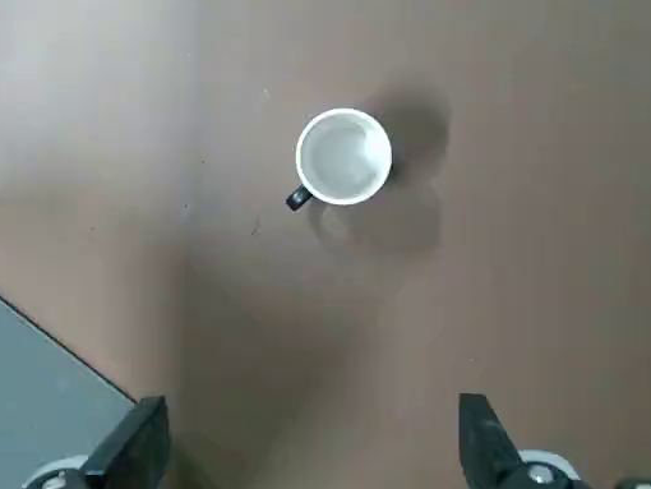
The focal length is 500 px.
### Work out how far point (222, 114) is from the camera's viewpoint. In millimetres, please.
571 millimetres

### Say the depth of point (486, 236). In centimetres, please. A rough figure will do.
58 centimetres

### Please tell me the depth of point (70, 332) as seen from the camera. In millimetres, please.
611 millimetres

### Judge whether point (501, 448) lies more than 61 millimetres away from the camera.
yes

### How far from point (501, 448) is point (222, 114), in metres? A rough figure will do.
0.53 metres

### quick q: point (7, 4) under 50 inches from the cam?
yes

